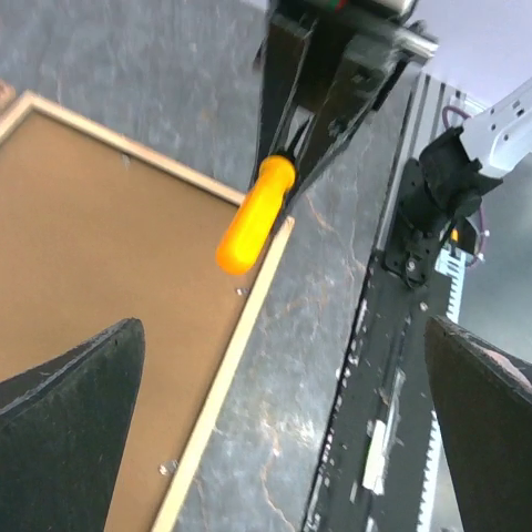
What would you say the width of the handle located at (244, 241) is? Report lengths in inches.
0.6
